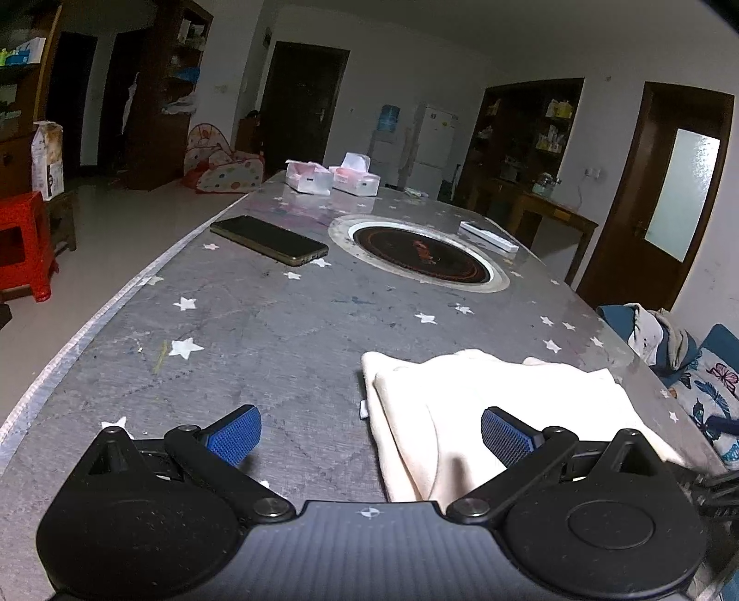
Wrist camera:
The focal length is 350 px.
- Distance of the spot at pixel (x=409, y=340) from the lens? Reply in plain English.
- From the viewpoint of this photo, the spot at pixel (x=409, y=340) is 12.3 inches away.
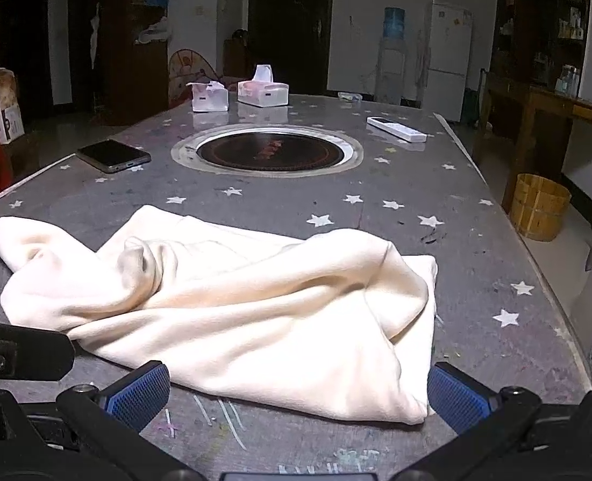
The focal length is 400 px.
- Distance of the spot at pixel (x=35, y=346) from the lens? Reply in plain English.
- From the viewpoint of this photo, the spot at pixel (x=35, y=346) is 4.6 inches away.
